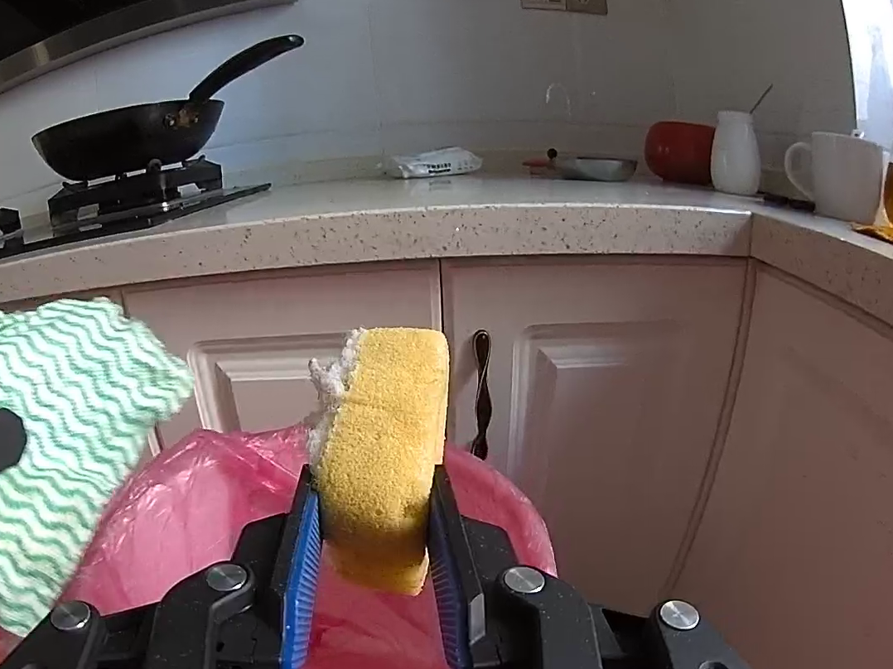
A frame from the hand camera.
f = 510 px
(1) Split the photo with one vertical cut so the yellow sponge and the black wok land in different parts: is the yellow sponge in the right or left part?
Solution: Right
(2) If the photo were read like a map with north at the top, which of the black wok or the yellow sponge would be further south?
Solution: The yellow sponge
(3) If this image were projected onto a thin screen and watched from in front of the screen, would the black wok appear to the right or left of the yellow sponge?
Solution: Left
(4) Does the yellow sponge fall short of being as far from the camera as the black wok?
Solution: Yes
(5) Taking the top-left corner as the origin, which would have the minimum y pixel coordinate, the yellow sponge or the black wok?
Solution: The black wok
